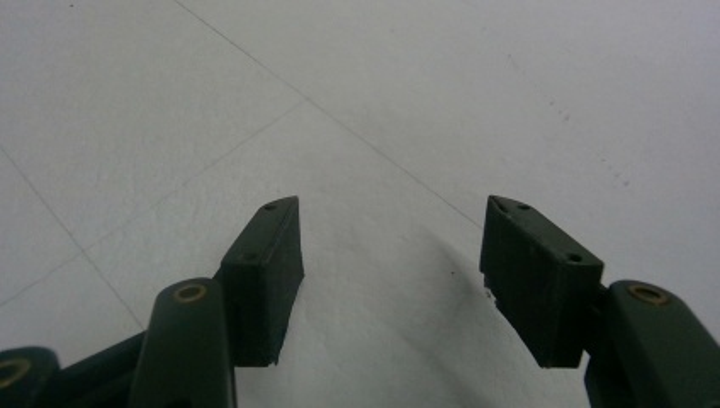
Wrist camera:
Operator: pixel 240,267 further from lens than pixel 45,315
(Y/N)
Robot: N
Operator: pixel 337,339 further from lens than pixel 250,344
(Y/N)
Robot: Y
Operator: In three-dimensional space, how far apart are pixel 45,315 and pixel 337,339 (mm)? Number only.
Robot: 81
Operator: the depth at pixel 99,184 (mm)? Number only.
Robot: 123
